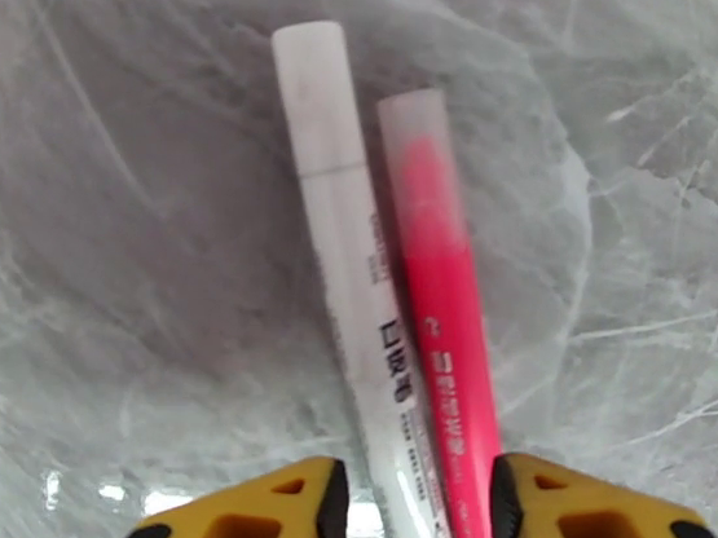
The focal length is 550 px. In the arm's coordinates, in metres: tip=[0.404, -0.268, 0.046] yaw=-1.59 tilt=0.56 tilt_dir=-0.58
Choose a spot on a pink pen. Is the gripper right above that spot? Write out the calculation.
Pink pen: pixel (446, 320)
Going straight down, the gripper lands at: (399, 428)
Offset right in the picture ≈ 0.012 m
Offset up in the picture ≈ 0.024 m
Picture right, in the arm's axes = (cos(yaw), sin(yaw)) = (cos(-1.59), sin(-1.59)) = (-0.019, -1.000)
Picture up, in the arm's axes = (-sin(yaw), cos(yaw)) = (1.000, -0.019)
Move = offset right · picture right + offset up · picture up = 0.012 · (-0.019, -1.000) + 0.024 · (1.000, -0.019) = (0.024, -0.012) m
Target = tip + move = (0.404, -0.268) + (0.024, -0.012) = (0.428, -0.280) m
Distance to move = √(0.024² + (-0.012)²) = 0.027 m
Lined up (within 0.02 m)? 0.027 ≥ 0.02, so no
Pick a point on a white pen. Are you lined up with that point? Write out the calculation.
White pen: pixel (352, 295)
Going straight down, the gripper lands at: (399, 428)
Offset right in the picture ≈ -0.010 m
Offset up in the picture ≈ 0.031 m
Picture right, in the arm's axes = (cos(yaw), sin(yaw)) = (cos(-1.59), sin(-1.59)) = (-0.019, -1.000)
Picture up, in the arm's axes = (-sin(yaw), cos(yaw)) = (1.000, -0.019)
Move = offset right · picture right + offset up · picture up = -0.010 · (-0.019, -1.000) + 0.031 · (1.000, -0.019) = (0.031, 0.009) m
Target = tip + move = (0.404, -0.268) + (0.031, 0.009) = (0.435, -0.259) m
Distance to move = √(0.031² + 0.009²) = 0.032 m
Lined up (within 0.02 m)? 0.032 ≥ 0.02, so no
